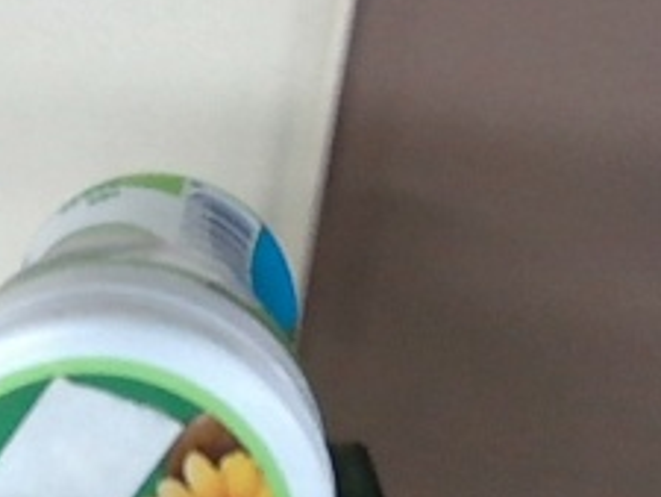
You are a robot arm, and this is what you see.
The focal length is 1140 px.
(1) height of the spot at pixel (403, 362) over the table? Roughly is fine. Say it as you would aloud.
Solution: Zero centimetres.
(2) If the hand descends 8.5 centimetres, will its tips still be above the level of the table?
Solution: Yes.
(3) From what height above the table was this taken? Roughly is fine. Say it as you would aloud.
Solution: Thirty-three centimetres.
